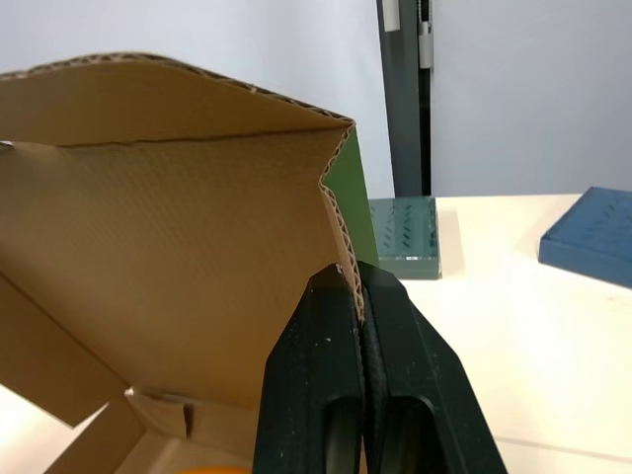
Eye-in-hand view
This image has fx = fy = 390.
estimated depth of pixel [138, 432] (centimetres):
30.7
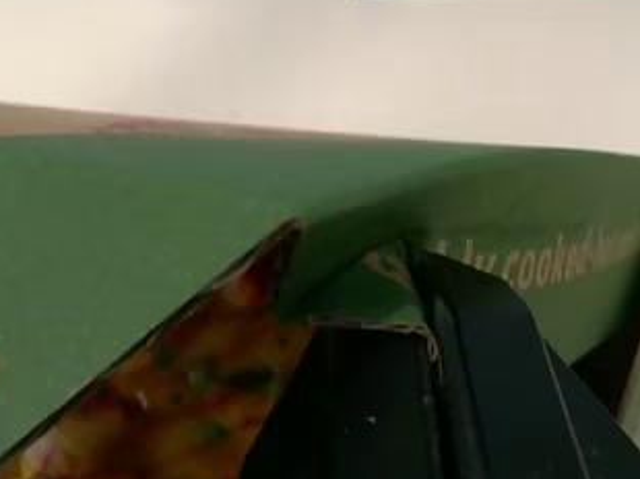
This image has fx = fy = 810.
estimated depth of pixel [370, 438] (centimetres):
6.4
